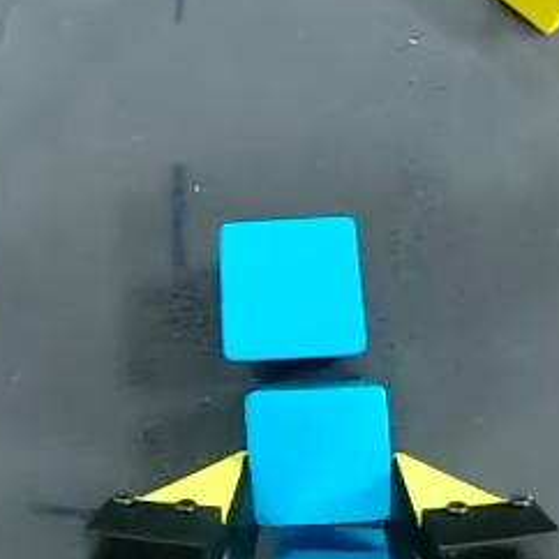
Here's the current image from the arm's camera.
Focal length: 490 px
Q: How wide does the blue cube located at column 289, row 271 measure (millimetres)? Roughly is fine. Write numbers in words.
A: Thirty millimetres.
Q: The blue cube located at column 289, row 271 is how far from the camera (millimetres)? Roughly is fine. Write numbers in words.
A: One hundred three millimetres.
